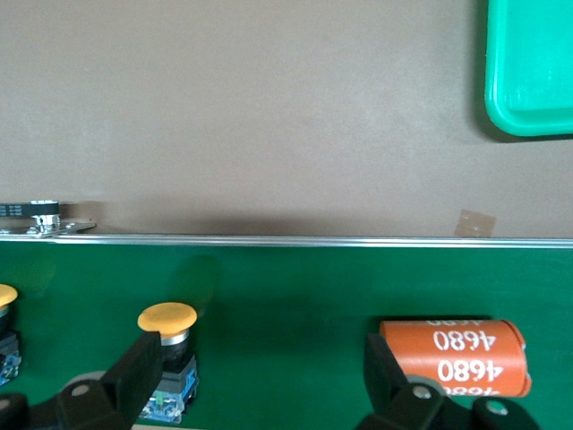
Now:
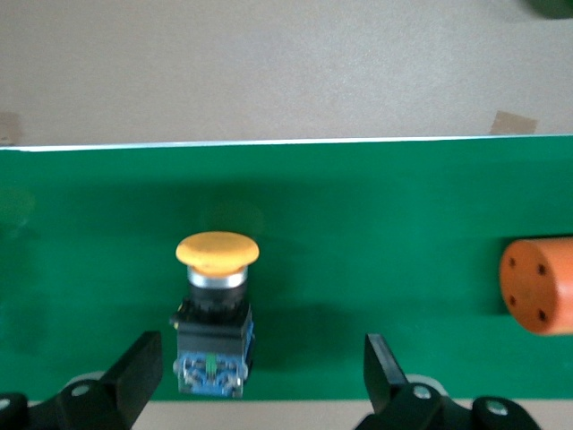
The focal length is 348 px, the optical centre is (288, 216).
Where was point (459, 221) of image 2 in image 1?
[414, 305]
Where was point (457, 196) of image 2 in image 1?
[412, 287]
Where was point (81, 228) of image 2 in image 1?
[141, 295]
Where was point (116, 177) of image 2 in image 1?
[168, 262]
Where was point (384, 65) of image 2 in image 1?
[369, 173]
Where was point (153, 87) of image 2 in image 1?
[196, 185]
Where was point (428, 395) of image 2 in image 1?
on the gripper
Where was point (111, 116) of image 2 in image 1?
[165, 205]
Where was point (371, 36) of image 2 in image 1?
[359, 152]
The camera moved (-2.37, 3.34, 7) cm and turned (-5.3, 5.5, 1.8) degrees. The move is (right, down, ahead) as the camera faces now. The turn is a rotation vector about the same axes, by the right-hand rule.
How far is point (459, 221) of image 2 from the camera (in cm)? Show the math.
In image 1: (414, 305)
Lens distortion: small
With the camera's turn undone = (414, 305) rotated by (5.3, -5.5, -1.8) degrees = (378, 266)
Disparity in x = 378 - 459 = -81 px
Pixels from centre = 378 - 288 = 90 px
Depth = (focal length * move right - pixels from centre * move ahead) / disparity = (348 * (-2.37) - 90 * 7) / (-81) = (-824.76 - 630) / (-81) = -1454.76 / (-81) = 18.0 cm
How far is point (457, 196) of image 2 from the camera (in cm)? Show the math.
In image 1: (412, 287)
Lens distortion: small
With the camera's turn undone = (412, 287) rotated by (5.3, -5.5, -1.8) degrees = (376, 249)
Disparity in x = 376 - 457 = -81 px
Pixels from centre = 376 - 288 = 88 px
Depth = (focal length * move right - pixels from centre * move ahead) / disparity = (348 * (-2.37) - 88 * 7) / (-81) = (-824.76 - 616) / (-81) = -1440.76 / (-81) = 17.8 cm
